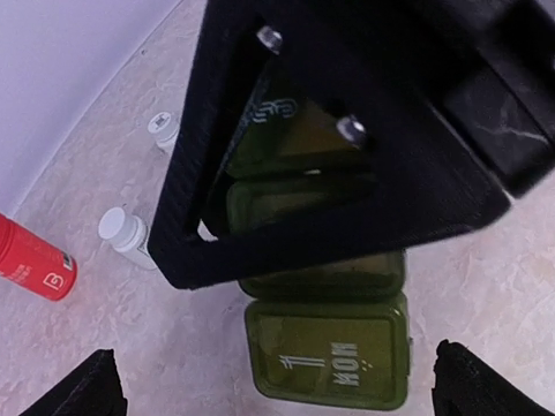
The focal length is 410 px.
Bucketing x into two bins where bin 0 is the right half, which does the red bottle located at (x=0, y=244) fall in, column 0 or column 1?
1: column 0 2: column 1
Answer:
2: column 1
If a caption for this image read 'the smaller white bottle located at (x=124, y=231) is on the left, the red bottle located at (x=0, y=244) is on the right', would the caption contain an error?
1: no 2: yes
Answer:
2: yes
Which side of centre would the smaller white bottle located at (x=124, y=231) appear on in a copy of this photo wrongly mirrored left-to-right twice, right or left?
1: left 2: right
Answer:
1: left
